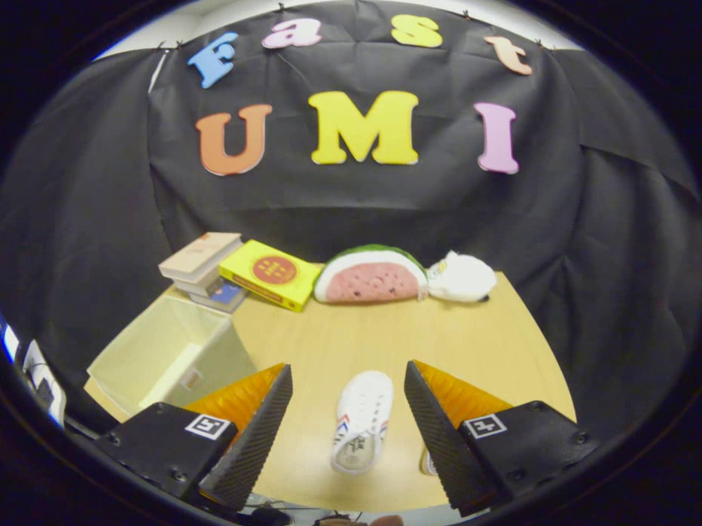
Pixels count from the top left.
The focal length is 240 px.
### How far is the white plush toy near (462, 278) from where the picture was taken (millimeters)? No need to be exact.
583 millimetres.

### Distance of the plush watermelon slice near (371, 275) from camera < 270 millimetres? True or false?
False.

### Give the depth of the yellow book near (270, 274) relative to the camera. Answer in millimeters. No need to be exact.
629 millimetres.

